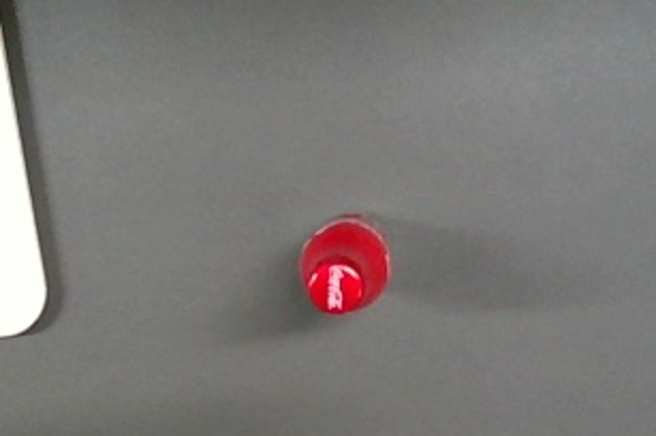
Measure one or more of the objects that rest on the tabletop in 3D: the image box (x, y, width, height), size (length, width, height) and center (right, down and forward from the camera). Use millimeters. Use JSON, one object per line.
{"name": "red bottle", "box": [299, 216, 90, 98], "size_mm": [45, 41, 184], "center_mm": [14, 22, 486]}

